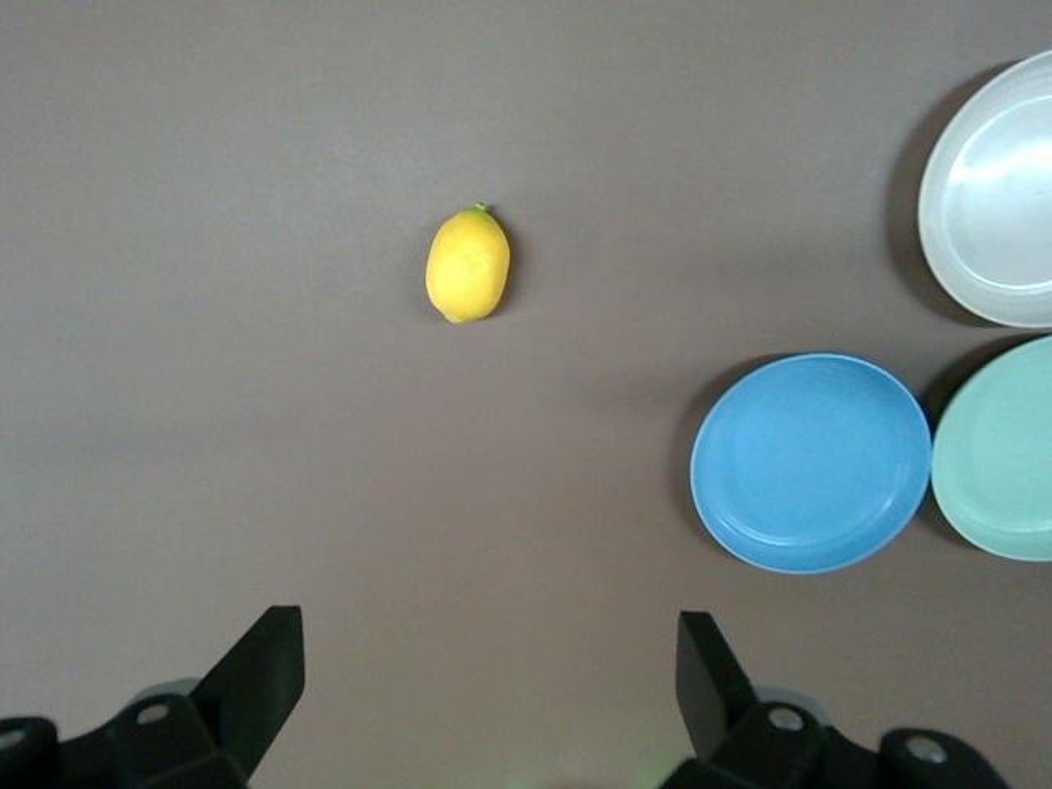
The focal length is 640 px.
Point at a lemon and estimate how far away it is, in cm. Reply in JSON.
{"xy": [469, 258], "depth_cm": 47.2}
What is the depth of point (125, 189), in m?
0.53
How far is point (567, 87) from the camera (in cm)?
48.9
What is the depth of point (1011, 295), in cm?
49.9
